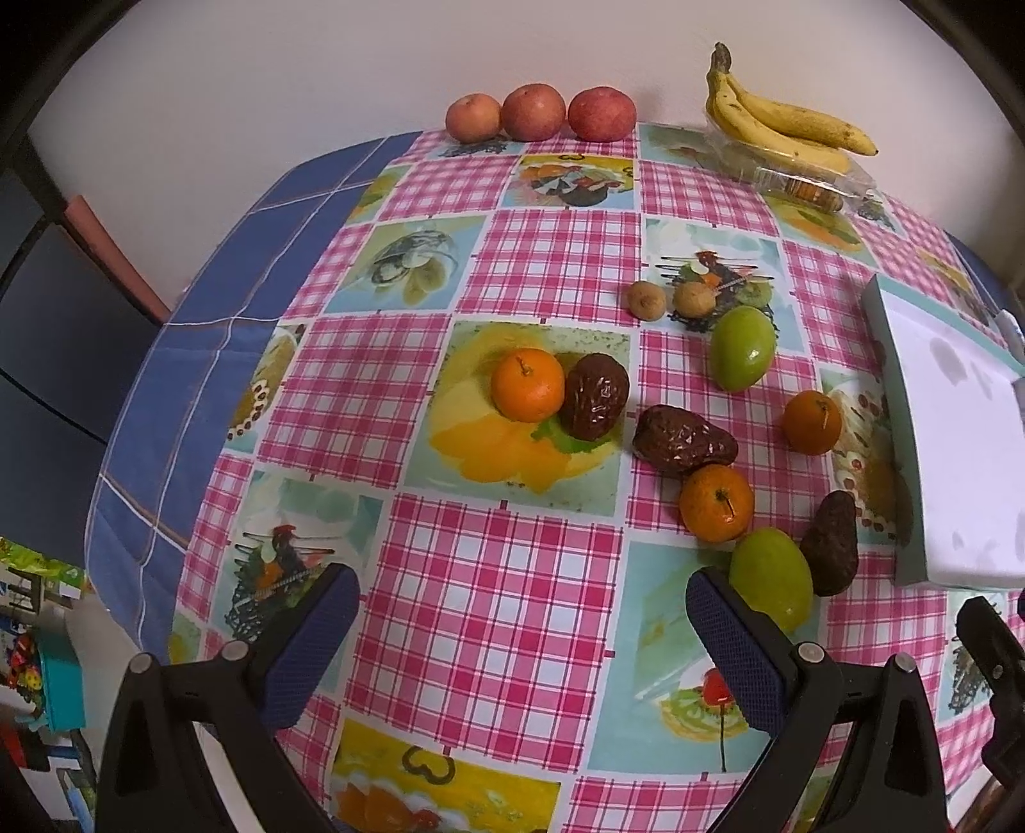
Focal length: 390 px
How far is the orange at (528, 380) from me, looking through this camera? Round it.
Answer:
approx. 0.19 m
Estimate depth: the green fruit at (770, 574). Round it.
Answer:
approx. 0.14 m
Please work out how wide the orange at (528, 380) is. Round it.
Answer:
approx. 0.04 m
